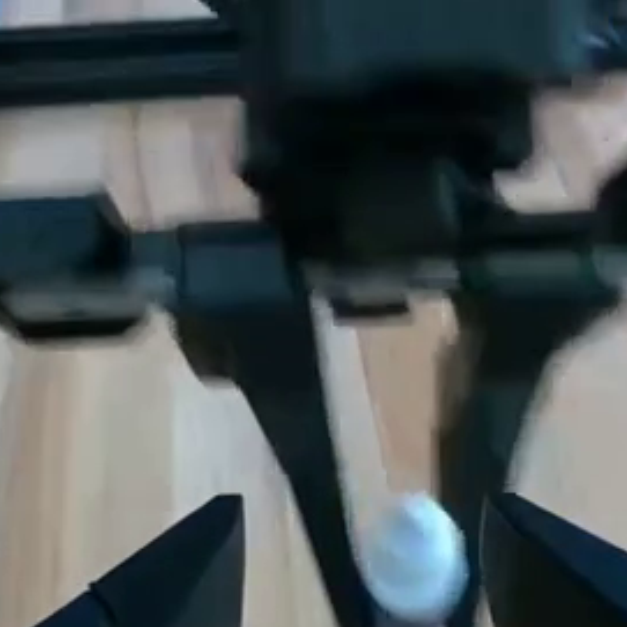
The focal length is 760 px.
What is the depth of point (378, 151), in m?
0.15
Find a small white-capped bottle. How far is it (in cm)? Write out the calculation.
Position in the image: (412, 551)
Edge pixels: (365, 582), (465, 567)
Size in the image = sqrt((465 - 365)^2 + (582 - 567)^2) = 101 px
Real size: about 1.9 cm
Distance = focal length * real size / size in the image = 760 * 1.9 / 101 = 14.3 cm
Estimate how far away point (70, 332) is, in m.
0.19
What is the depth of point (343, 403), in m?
0.34
